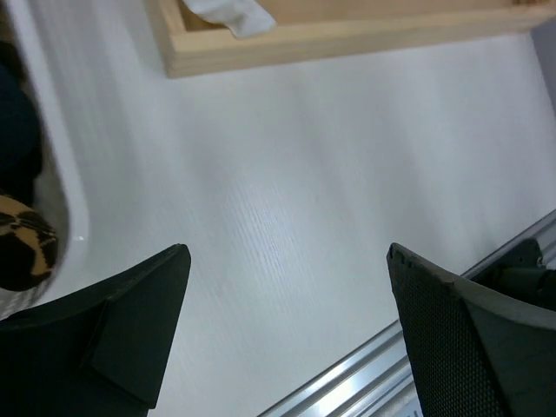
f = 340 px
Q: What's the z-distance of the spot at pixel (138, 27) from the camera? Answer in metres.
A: 0.300m
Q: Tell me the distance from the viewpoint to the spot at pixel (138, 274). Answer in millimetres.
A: 107mm
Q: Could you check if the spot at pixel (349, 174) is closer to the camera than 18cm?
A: Nope
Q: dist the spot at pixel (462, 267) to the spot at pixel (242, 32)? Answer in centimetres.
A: 38.7cm
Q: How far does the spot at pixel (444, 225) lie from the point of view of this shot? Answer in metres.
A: 0.435m
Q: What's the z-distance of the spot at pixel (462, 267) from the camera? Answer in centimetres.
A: 44.4cm
